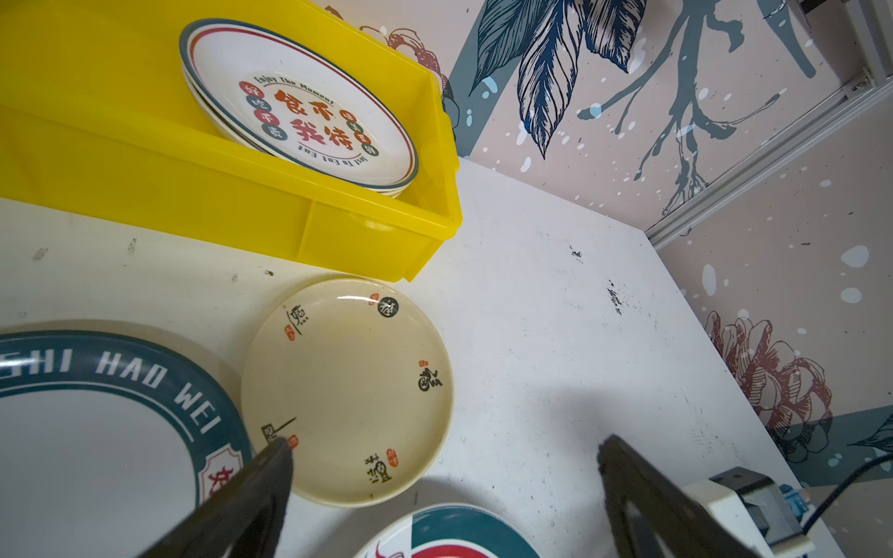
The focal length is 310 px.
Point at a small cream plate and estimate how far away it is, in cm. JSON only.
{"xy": [348, 386], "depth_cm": 23.3}
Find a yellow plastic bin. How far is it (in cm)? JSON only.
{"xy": [193, 202], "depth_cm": 20.6}
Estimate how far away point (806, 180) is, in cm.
58.6
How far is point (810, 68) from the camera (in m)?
0.513
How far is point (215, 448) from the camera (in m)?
0.172
